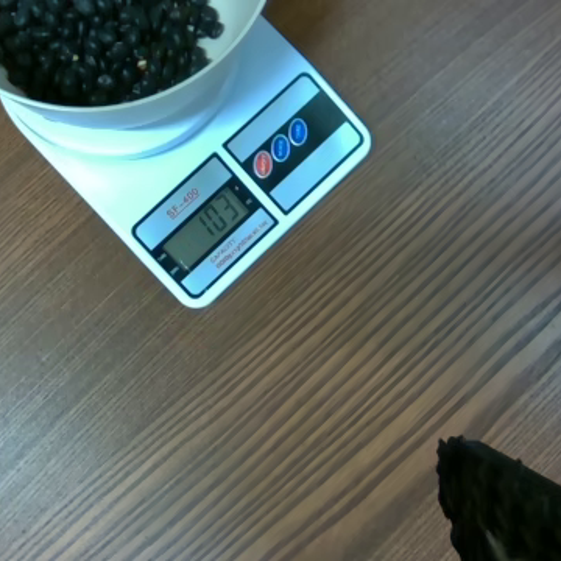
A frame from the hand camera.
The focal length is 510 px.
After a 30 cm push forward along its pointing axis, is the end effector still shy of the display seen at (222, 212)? No.
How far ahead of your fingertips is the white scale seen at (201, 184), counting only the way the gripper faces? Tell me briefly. Approx. 21.7 cm.
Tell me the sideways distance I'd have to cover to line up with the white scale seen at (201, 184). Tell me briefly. Best guess: 1.0 cm left.
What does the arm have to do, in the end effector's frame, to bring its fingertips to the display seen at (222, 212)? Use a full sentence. It's 0.2 cm right, 2.1 cm down and 21.1 cm forward in the gripper's frame.
